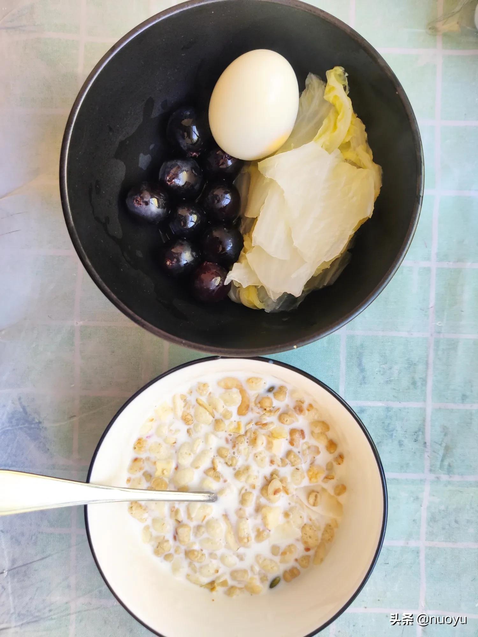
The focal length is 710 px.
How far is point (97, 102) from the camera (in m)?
0.330
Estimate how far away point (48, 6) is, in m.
0.405
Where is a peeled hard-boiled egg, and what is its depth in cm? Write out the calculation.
Location: (253, 105)
Endpoints: (238, 157), (271, 51)
Apparent size = √((271 − 238)² + (157 − 51)²) = 111 px
True size ≈ 5.3 cm
Depth = focal length × true size ÷ apparent size = 710 × 5.3 ÷ 111 = 33.9 cm
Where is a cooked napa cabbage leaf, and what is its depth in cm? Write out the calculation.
Location: (306, 202)
Endpoints: (265, 311), (346, 74)
Apparent size = √((346 − 265)² + (311 − 74)²) = 250 px
True size ≈ 12.1 cm
Depth = focal length × true size ÷ apparent size = 710 × 12.1 ÷ 250 = 34.4 cm
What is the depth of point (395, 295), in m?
0.412
